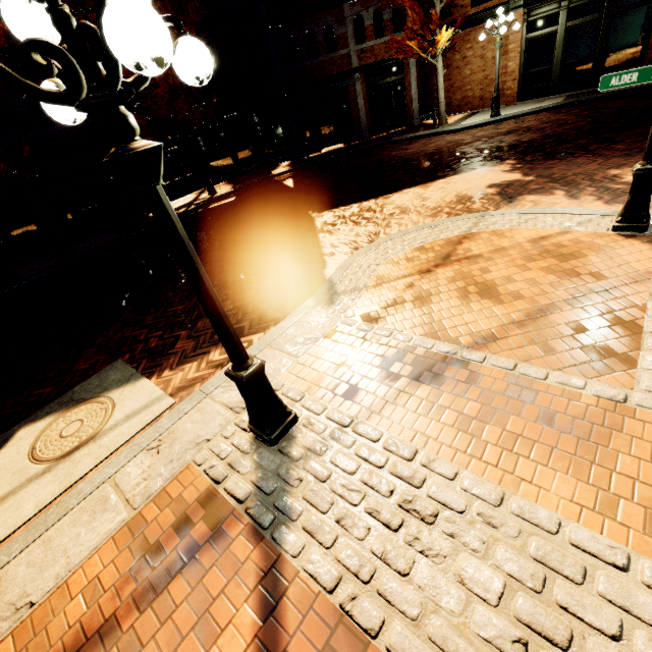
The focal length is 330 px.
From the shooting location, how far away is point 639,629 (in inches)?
67.0

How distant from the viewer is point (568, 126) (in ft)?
35.3

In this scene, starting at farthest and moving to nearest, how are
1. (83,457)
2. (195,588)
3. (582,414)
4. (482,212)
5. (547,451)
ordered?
(482,212) → (83,457) → (582,414) → (547,451) → (195,588)

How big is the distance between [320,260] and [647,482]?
5766 millimetres

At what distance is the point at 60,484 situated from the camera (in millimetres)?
3609

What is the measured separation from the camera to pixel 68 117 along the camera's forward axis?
2105 millimetres

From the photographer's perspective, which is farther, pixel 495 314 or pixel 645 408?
pixel 495 314

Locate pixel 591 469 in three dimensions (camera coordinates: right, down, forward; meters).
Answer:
(1.94, 1.05, 2.39)

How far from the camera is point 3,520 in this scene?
341cm

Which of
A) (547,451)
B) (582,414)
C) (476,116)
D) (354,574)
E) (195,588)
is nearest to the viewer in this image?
(354,574)

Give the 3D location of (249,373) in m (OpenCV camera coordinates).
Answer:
(-0.66, 0.41, 2.81)

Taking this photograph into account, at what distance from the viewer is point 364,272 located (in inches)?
230

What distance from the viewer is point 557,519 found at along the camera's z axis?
216 cm

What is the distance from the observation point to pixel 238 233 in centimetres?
1002

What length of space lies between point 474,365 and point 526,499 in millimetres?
1396

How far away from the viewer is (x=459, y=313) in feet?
13.6

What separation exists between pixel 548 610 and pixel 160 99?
54.9ft

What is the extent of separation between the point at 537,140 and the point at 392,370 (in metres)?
11.1

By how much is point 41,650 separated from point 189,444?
1651mm

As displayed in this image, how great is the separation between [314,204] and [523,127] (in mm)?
8690

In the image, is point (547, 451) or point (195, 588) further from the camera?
point (547, 451)

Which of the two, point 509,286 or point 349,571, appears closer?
point 349,571

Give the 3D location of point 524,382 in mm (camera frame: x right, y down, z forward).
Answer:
(1890, 539, 3109)
